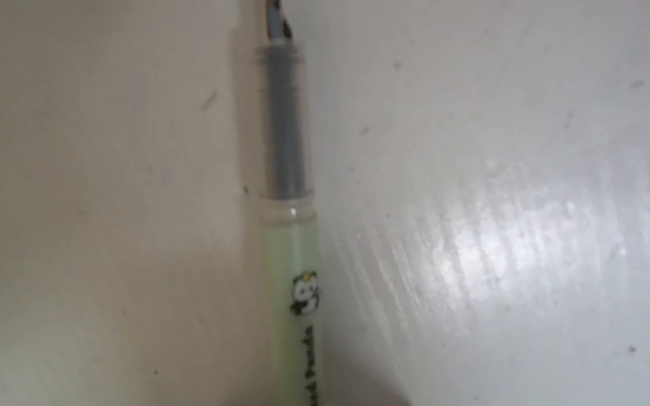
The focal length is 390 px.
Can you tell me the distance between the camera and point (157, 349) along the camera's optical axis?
90mm

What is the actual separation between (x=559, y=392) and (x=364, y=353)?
4.6 centimetres

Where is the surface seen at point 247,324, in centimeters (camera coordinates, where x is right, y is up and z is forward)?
(-1.8, -2.6, 8.9)

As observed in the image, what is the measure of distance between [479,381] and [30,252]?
0.346 ft

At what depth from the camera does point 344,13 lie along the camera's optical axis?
0.074m

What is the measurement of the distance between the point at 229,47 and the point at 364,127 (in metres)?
0.030

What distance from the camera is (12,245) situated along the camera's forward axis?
84 millimetres

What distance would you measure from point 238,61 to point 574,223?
7.4 centimetres

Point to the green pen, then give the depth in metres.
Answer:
(290, 244), 0.079 metres

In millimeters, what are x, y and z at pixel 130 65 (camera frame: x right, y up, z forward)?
(-38, 25, 77)

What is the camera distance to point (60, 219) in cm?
8.3

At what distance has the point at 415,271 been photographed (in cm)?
8.5

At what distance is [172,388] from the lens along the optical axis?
0.092 metres

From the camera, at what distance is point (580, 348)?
0.287ft

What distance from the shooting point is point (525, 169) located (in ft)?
0.259
